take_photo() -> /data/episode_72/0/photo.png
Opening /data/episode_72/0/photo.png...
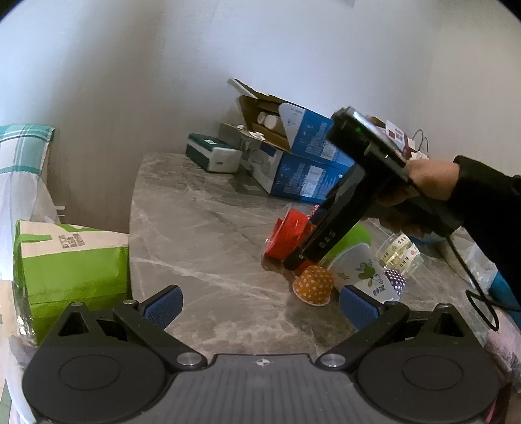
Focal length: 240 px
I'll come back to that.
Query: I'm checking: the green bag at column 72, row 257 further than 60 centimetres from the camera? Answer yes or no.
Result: no
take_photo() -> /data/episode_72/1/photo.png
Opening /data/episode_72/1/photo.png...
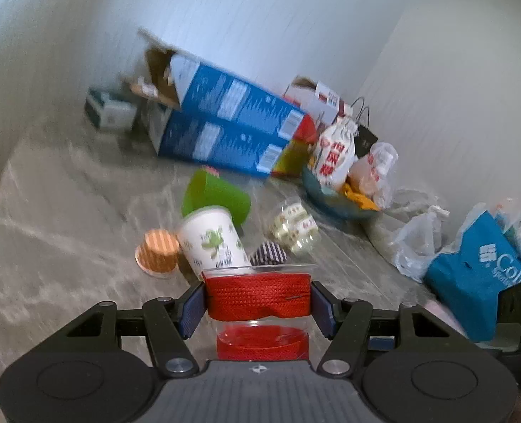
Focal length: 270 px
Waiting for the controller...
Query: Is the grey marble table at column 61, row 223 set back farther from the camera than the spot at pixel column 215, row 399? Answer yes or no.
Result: yes
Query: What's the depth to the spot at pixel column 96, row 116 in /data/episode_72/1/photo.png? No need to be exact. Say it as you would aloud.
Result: forty-eight centimetres
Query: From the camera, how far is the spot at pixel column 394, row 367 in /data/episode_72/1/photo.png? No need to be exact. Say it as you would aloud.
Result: five centimetres
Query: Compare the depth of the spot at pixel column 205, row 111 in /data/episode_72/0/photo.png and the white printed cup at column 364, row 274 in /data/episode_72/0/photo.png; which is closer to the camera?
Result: the white printed cup at column 364, row 274 in /data/episode_72/0/photo.png
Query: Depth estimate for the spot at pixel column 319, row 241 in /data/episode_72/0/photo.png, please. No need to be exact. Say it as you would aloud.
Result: twenty-four centimetres
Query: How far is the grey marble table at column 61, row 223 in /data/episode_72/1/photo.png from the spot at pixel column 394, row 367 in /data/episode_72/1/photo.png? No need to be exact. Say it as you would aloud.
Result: thirty-two centimetres
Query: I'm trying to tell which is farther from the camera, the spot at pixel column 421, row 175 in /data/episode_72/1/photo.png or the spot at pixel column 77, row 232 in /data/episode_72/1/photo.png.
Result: the spot at pixel column 421, row 175 in /data/episode_72/1/photo.png
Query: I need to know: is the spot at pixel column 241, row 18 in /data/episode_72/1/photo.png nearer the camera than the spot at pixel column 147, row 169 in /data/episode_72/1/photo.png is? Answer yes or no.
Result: no
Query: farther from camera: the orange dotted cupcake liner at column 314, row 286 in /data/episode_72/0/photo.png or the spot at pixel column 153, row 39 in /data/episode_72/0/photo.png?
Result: the spot at pixel column 153, row 39 in /data/episode_72/0/photo.png
